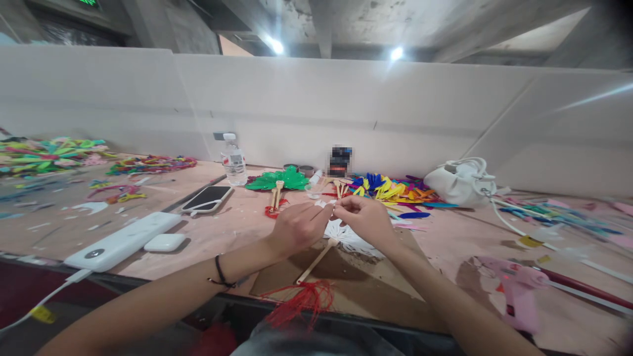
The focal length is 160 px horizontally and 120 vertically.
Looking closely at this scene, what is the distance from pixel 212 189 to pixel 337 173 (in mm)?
464

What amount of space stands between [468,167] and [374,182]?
31.2 centimetres

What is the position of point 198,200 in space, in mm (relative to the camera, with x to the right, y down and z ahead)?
(-319, 78, 445)

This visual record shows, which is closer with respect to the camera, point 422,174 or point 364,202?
point 364,202

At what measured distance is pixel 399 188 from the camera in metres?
0.579

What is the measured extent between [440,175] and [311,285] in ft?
2.025

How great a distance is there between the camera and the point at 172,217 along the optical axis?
361mm

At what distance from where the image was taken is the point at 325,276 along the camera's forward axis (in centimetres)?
27.1

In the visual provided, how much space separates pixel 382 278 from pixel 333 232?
136mm

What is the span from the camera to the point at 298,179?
0.589 m

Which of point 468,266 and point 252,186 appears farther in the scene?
point 252,186

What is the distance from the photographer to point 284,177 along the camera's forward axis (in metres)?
0.591

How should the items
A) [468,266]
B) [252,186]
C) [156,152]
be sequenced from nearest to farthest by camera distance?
[468,266]
[252,186]
[156,152]

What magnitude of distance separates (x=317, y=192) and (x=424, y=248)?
1.092 feet

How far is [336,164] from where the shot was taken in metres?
0.658

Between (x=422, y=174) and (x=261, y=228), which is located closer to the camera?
(x=261, y=228)

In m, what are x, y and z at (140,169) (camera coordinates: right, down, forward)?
(-0.662, -0.055, 0.611)

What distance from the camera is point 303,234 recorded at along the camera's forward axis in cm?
22.7

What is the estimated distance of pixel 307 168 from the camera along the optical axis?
0.677 m

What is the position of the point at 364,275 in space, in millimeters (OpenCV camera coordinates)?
(95, 224, 279)

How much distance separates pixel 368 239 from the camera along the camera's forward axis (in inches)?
9.20

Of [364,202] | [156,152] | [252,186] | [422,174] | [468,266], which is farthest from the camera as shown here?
[156,152]

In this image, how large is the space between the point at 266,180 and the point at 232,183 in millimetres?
126
